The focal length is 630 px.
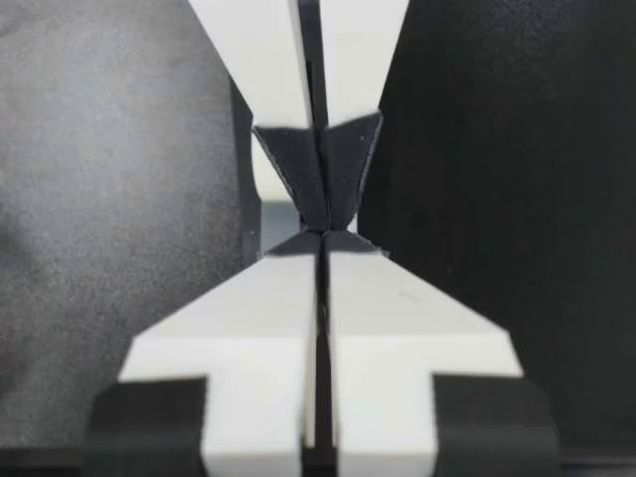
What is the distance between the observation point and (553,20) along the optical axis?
325 millimetres

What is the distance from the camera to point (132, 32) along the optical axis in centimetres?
35.3

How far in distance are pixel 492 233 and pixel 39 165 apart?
261mm

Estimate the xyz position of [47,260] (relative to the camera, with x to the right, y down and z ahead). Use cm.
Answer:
(-15.9, 0.8, 37.6)

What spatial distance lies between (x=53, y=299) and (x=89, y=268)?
31 millimetres

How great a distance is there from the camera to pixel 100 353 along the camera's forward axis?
379 mm

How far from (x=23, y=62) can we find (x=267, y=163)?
17.6 cm

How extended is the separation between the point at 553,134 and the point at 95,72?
254mm

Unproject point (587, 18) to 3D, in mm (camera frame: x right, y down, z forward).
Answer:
(140, -118, 323)

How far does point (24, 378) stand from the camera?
1.268ft

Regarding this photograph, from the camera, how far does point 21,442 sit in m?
0.391

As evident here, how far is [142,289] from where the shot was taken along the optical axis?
37.0 cm

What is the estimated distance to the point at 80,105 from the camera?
1.187 ft

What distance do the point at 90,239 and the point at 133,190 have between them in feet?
0.131

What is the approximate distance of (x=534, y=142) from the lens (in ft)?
1.092

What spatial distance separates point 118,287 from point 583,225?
0.862 ft

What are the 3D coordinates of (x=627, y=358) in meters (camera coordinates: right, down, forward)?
(0.167, 0.059, 0.338)

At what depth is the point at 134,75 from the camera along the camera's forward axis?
356mm
